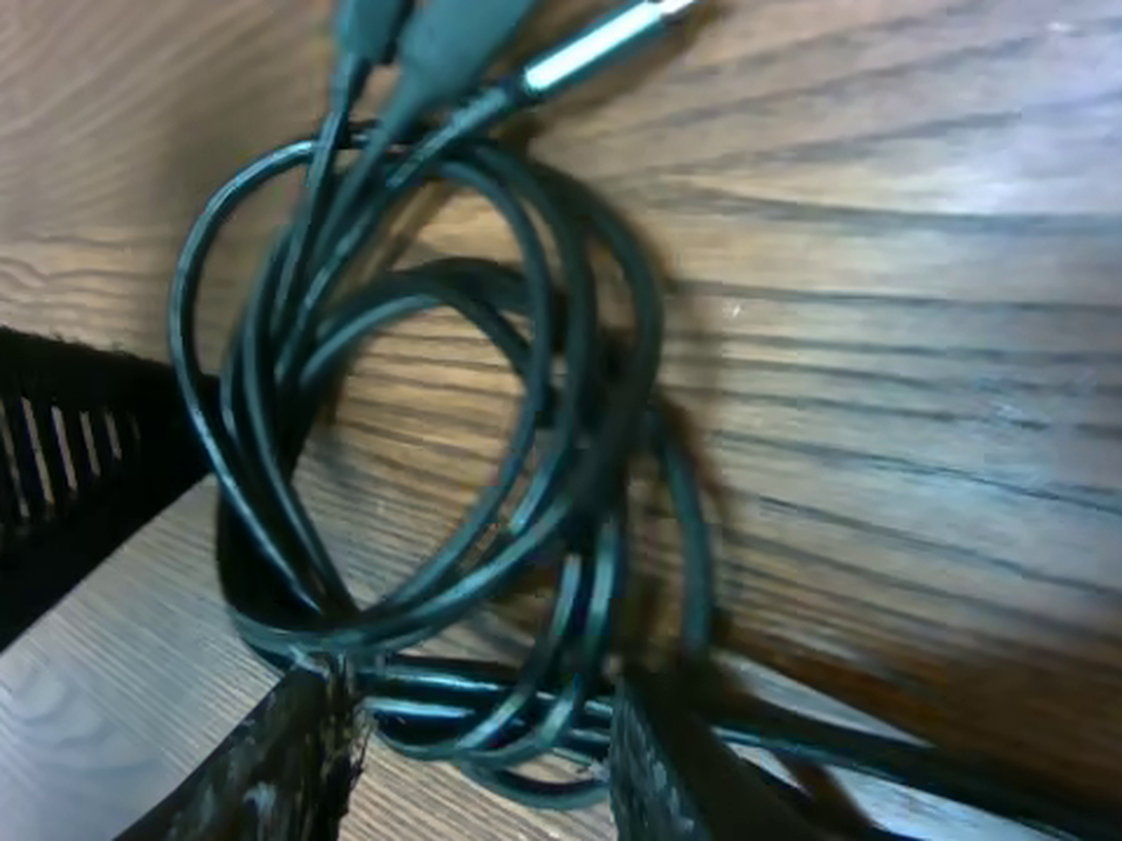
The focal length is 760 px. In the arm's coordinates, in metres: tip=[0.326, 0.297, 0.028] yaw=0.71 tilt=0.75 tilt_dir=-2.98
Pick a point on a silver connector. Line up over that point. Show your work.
Silver connector: pixel (583, 57)
Spot straight below the gripper: (604, 635)
Gap right in the picture ≈ -0.007 m
Gap up in the picture ≈ 0.089 m
Picture right, in the arm's axes = (cos(yaw), sin(yaw)) = (cos(0.71), sin(0.71)) = (0.758, 0.652)
Picture up, in the arm's axes = (-sin(yaw), cos(yaw)) = (-0.652, 0.758)
Move = gap right * picture right + gap up * picture up = -0.007 * (0.758, 0.652) + 0.089 * (-0.652, 0.758) = (-0.063, 0.063) m
Target = tip + move = (0.326, 0.297) + (-0.063, 0.063) = (0.263, 0.360) m
Distance to move = sqrt((-0.063)^2 + 0.063^2) = 0.089 m
Lined up already (within 0.02 m)? 0.089 >= 0.02, so no
